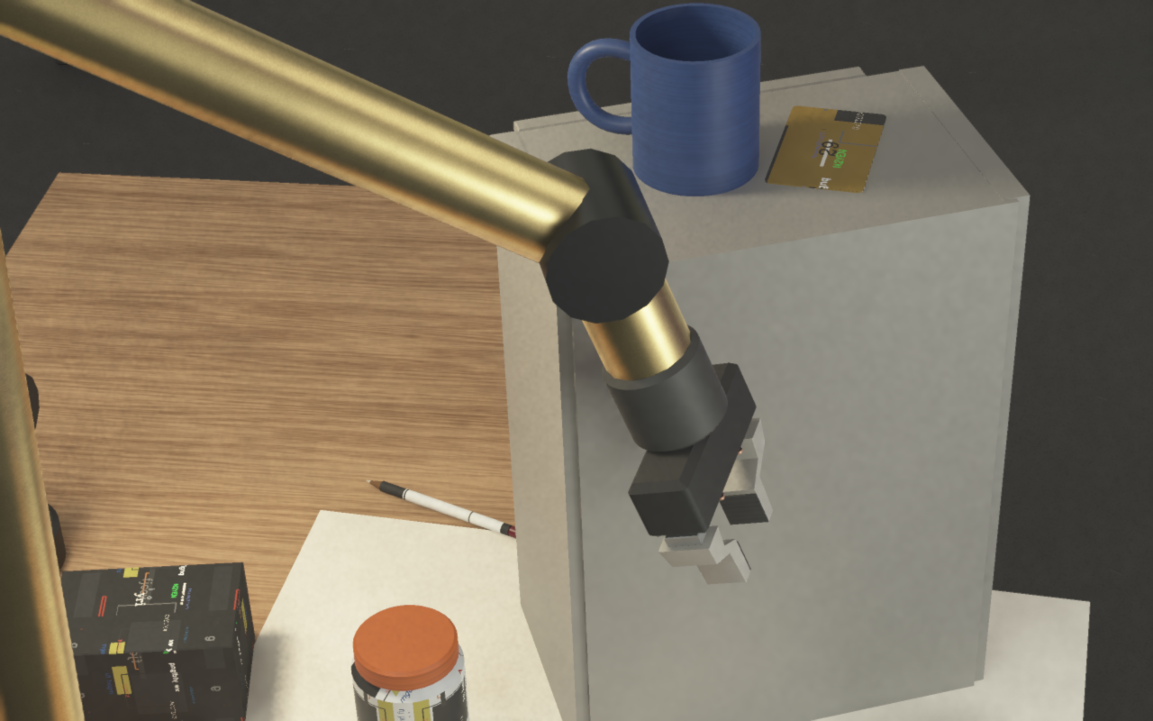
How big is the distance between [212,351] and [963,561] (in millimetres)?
654

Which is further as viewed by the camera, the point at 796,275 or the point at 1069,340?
the point at 1069,340

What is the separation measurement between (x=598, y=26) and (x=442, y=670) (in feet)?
8.270

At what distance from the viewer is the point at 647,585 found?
1.290 m

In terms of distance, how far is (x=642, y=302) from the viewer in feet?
3.403

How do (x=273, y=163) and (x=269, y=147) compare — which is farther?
(x=273, y=163)

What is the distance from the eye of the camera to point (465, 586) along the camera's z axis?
1501mm

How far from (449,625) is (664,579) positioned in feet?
0.430

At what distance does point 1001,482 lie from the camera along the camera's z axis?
1320mm

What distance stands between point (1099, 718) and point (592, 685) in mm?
1210

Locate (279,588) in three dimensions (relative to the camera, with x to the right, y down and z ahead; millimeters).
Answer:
(-198, 152, 1506)

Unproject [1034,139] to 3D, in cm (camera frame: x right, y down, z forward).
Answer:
(68.3, -33.0, 336.7)

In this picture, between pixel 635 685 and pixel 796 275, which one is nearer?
pixel 796 275

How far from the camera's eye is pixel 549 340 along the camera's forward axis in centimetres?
120.4

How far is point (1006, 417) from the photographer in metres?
1.292

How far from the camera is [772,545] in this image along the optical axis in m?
1.297

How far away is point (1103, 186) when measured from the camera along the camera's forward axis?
3.253 m

